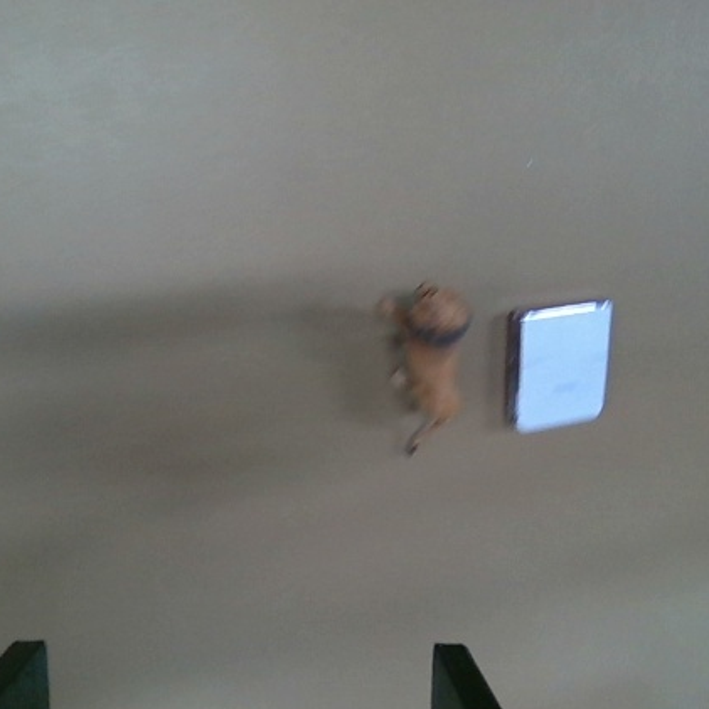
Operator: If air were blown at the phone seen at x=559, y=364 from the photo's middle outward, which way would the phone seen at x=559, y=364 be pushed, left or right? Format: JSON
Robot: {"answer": "right"}
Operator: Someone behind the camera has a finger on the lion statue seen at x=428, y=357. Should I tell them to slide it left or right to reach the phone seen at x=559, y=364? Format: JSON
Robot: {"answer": "right"}
